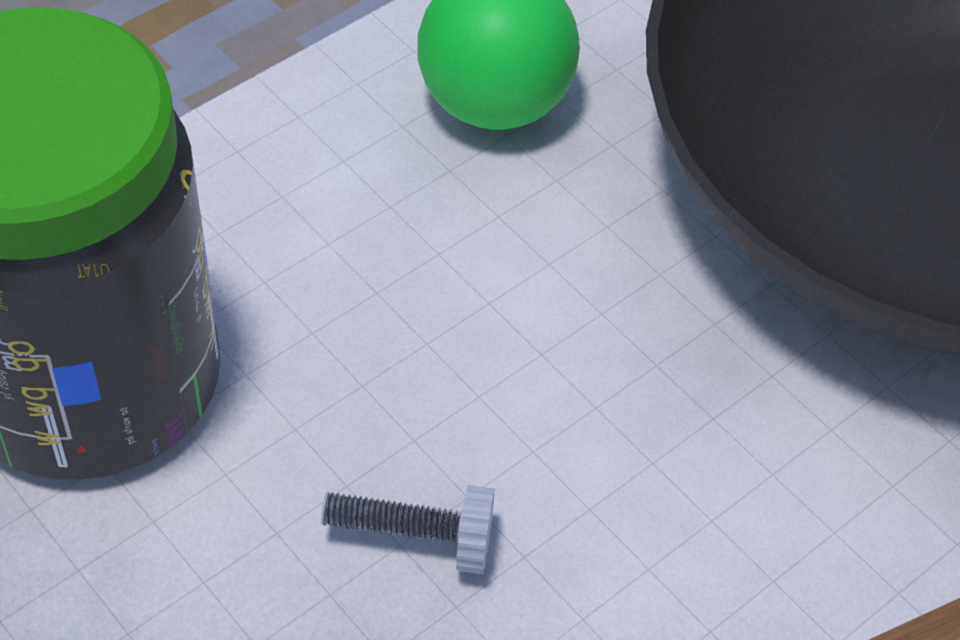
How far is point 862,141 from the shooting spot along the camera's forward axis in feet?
1.583

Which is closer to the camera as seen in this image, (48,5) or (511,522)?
(511,522)

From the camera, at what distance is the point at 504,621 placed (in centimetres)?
39.9

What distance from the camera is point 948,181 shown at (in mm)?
475

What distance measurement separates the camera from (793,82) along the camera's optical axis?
1.615 feet

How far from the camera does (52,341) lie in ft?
1.204

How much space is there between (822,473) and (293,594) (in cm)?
12.7

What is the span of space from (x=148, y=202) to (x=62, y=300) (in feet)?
0.085

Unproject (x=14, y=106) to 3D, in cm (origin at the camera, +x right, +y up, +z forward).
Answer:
(-9.2, 4.2, 35.5)

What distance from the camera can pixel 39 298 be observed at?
35.5 centimetres

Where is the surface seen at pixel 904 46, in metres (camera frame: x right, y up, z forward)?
(0.119, 0.076, 0.504)

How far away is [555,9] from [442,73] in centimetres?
3.3

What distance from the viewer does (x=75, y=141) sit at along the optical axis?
0.350m

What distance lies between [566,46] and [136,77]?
138mm

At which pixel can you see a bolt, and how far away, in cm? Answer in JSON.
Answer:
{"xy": [421, 522], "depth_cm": 40.0}

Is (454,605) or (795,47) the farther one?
(795,47)

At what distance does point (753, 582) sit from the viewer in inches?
16.03

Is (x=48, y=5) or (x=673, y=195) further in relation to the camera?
(x=48, y=5)
